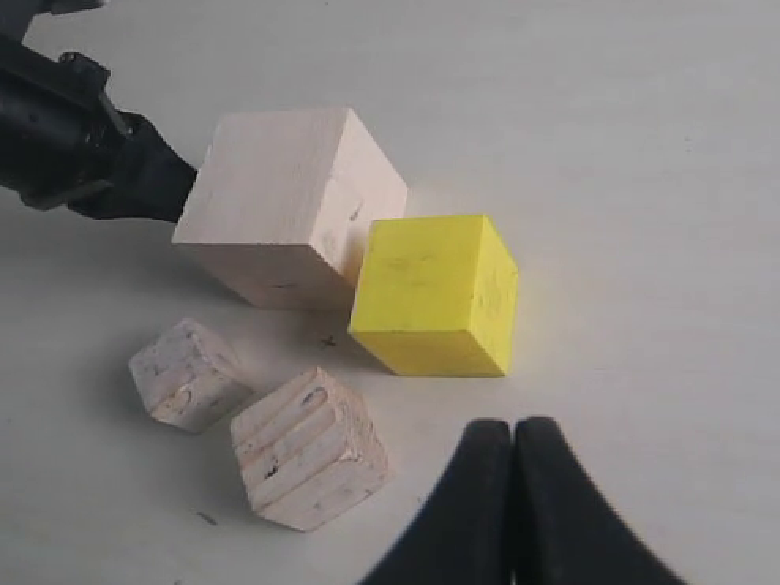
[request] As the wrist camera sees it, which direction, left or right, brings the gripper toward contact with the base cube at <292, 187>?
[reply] left
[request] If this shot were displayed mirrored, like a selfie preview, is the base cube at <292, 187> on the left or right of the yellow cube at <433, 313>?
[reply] right
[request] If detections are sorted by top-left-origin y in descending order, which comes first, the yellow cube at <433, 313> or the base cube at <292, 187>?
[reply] the yellow cube
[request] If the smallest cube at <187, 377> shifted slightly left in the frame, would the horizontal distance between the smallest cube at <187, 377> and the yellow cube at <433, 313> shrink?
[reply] no
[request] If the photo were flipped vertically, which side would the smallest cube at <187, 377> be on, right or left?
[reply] left
